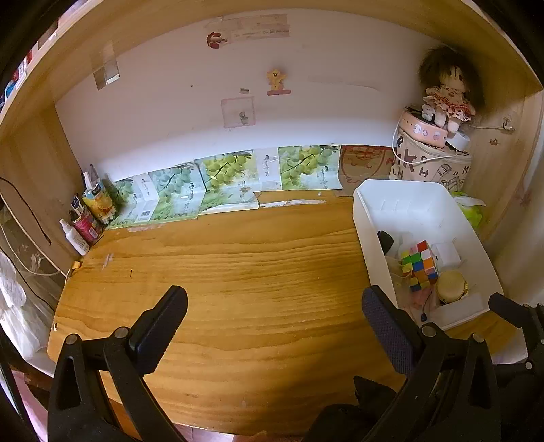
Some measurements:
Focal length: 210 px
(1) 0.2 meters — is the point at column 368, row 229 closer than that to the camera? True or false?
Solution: false
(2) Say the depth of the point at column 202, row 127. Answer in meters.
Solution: Roughly 0.430 meters from the viewpoint.
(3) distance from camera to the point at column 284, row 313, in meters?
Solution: 0.313 meters or so.
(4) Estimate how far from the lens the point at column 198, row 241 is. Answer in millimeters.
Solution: Maybe 436 millimeters.
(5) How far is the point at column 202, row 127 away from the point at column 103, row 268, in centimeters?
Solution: It comes to 43.8 centimeters.
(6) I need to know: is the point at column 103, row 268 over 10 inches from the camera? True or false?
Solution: true
